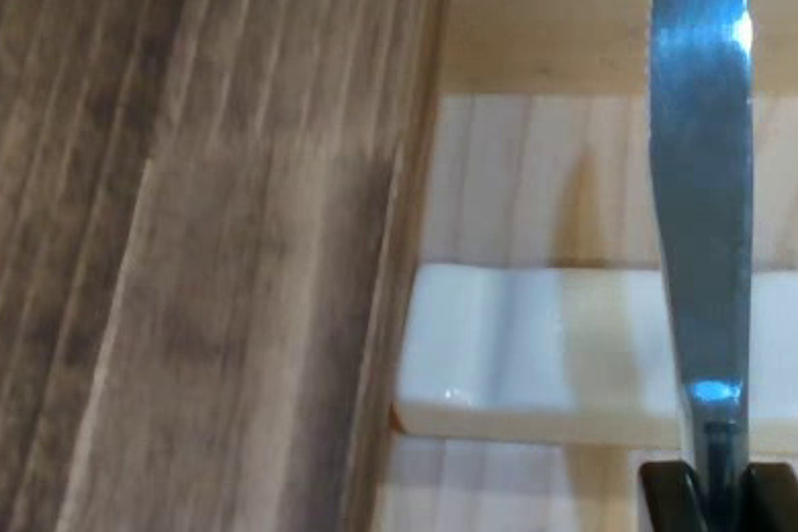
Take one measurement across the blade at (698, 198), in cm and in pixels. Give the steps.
Physical size: about 1.3 cm
Opposite edges: (655, 198), (749, 198)
Size in the image = 749 - 655 = 94 px
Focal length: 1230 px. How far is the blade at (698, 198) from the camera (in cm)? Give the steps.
Distance = focal length * physical size / size in the image = 1230 * 1.3 / 94 = 17.0 cm
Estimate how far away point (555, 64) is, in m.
0.35
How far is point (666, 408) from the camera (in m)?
0.29
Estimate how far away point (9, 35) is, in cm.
25.1
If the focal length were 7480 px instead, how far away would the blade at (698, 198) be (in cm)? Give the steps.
Distance = focal length * physical size / size in the image = 7480 * 1.3 / 94 = 103.4 cm
